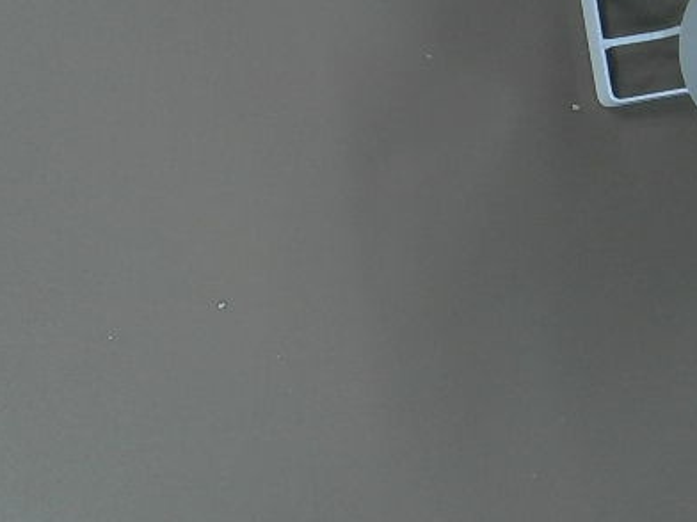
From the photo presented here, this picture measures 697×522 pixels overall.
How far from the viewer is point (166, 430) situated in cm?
37.1

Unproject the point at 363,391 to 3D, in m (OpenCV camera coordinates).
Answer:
(0.007, 0.059, 0.377)

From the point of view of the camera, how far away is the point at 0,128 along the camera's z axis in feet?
1.18

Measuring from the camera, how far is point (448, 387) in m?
0.38

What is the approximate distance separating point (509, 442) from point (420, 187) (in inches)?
4.88

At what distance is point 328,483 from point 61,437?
0.12 metres

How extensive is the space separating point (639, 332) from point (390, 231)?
125 mm

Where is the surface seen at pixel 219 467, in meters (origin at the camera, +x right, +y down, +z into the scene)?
(-0.058, 0.093, 0.374)

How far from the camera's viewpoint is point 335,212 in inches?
14.66

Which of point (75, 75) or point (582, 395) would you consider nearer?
point (75, 75)

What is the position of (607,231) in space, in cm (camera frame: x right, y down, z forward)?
(11.9, -1.4, 38.2)

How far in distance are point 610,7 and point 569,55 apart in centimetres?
3.0

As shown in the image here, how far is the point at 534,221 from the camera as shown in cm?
37.9

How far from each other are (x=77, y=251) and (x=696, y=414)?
0.29m

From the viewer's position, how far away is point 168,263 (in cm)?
36.8

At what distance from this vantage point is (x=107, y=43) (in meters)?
0.36

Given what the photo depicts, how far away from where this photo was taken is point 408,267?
37.6 cm

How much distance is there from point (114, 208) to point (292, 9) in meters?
0.12

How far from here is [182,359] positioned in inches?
14.58
